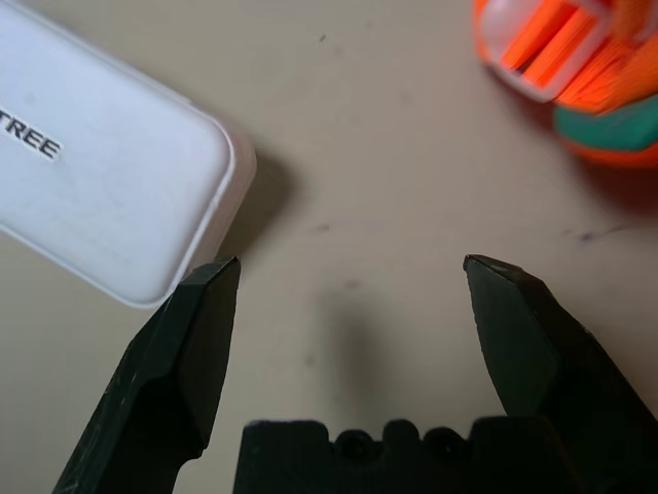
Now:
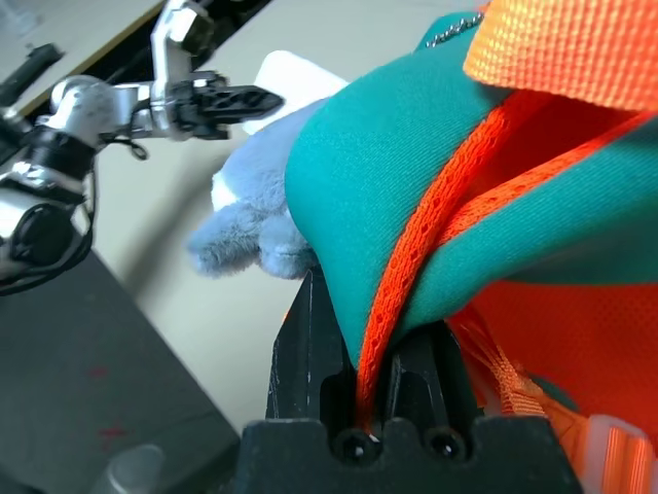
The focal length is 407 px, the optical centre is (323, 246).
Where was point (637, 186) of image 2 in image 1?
out of view
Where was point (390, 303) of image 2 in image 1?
moved
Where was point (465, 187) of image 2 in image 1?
moved
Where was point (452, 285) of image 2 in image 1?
moved
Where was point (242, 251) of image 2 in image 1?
out of view
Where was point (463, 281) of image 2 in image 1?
moved
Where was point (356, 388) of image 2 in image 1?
moved
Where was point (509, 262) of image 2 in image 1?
moved
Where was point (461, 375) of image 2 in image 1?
on the gripper
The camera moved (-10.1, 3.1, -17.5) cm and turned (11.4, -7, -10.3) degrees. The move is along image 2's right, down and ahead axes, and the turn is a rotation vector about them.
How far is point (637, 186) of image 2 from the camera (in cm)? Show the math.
Match in image 1: out of view, so can't triangulate
Depth by eye ≈ 6.4 cm
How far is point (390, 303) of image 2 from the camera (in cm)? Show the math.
Match in image 1: it moved, so can't triangulate
Depth by eye ≈ 7.7 cm
